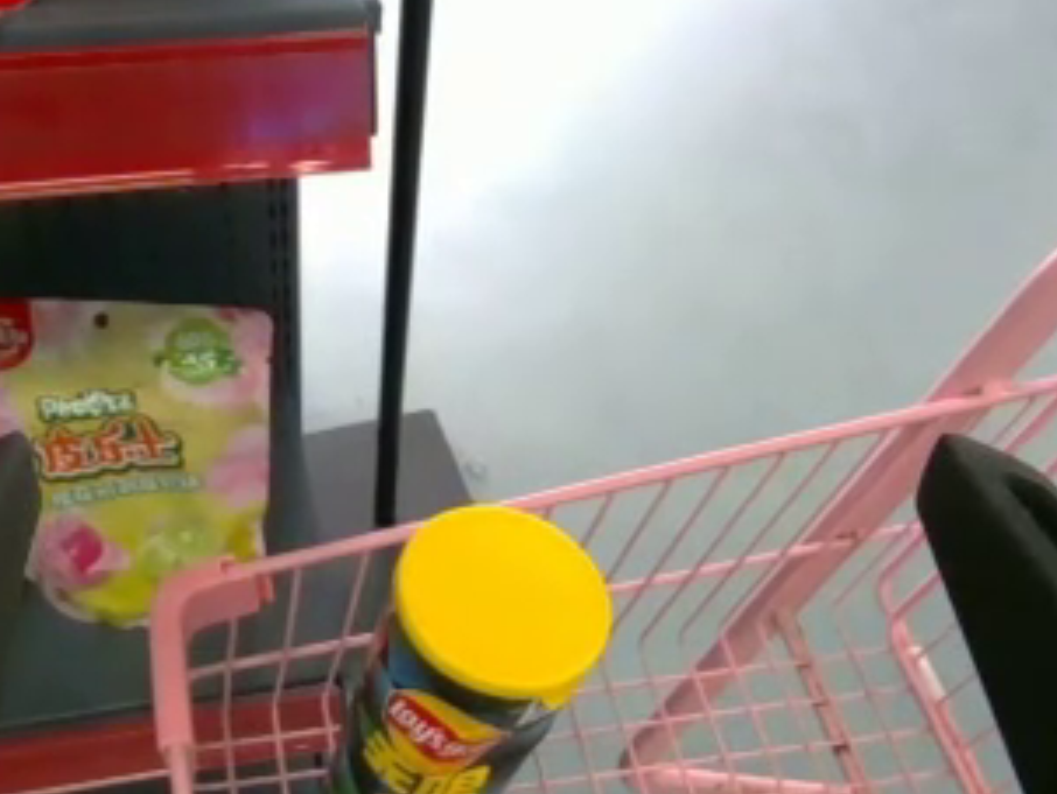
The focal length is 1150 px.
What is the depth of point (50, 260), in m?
0.690
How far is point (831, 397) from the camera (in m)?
1.529
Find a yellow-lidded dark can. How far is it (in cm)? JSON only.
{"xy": [463, 683], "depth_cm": 33.9}
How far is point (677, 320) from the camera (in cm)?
159.2
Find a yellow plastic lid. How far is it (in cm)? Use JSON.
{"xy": [502, 585], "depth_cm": 34.6}
